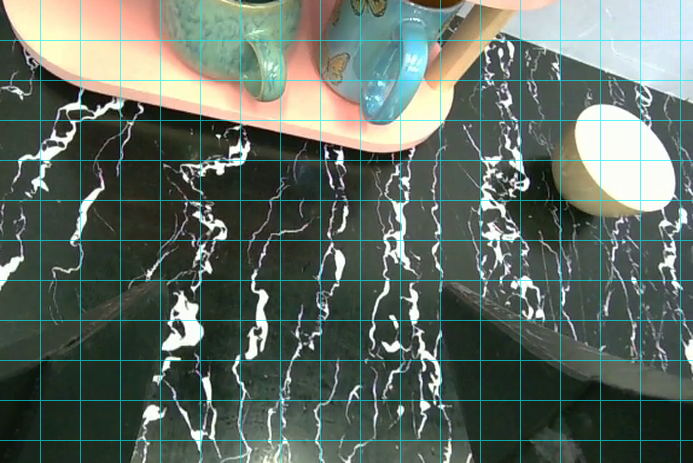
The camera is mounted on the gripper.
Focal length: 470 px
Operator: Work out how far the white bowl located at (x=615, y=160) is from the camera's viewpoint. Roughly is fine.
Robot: 439 millimetres.
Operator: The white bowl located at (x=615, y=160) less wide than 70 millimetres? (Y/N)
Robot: N.
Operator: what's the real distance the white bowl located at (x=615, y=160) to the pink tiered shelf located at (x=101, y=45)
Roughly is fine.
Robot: 463 millimetres.
